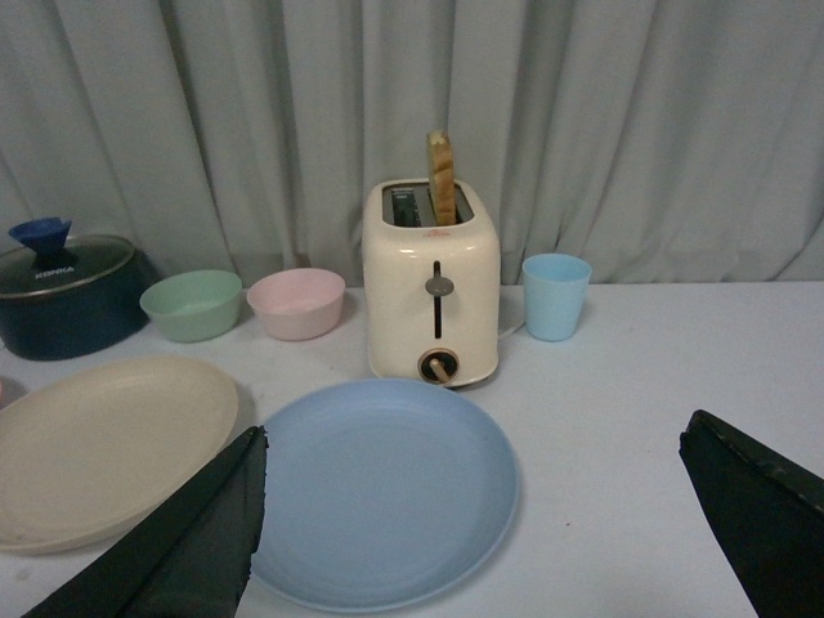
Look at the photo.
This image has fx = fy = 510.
what in-plane offset gets the end effector aligned with the blue plate @ (379, 488) in the wrist cam view
3.6 cm left, then 25.9 cm down
Suppose you drive the end effector forward by 50 cm. Would you still come up short of the blue plate @ (379, 488)?
no
